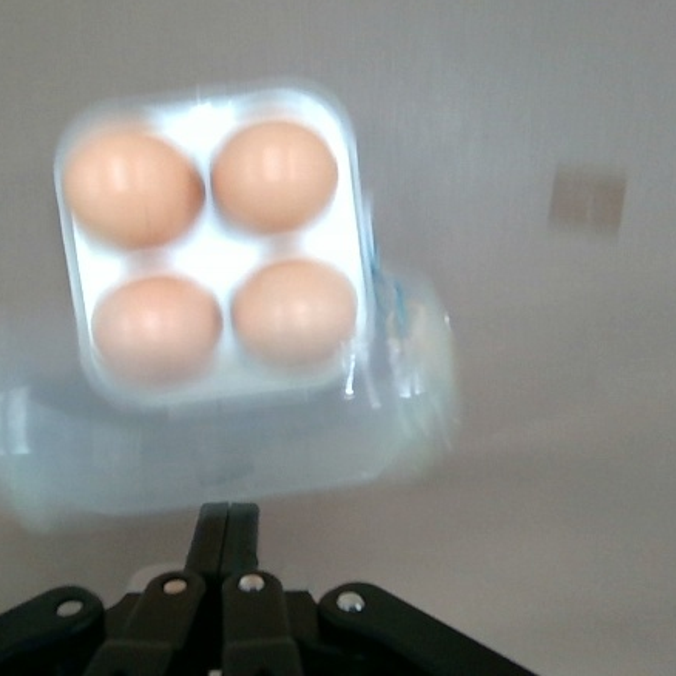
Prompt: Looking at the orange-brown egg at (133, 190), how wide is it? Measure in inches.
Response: About 1.8in

